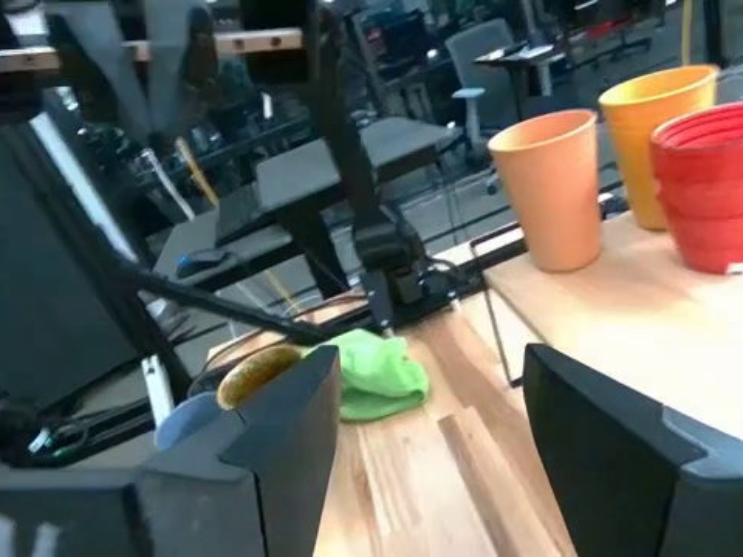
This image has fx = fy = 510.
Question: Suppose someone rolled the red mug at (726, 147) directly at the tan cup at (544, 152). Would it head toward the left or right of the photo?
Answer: Left

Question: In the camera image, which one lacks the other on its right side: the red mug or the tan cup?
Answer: The red mug

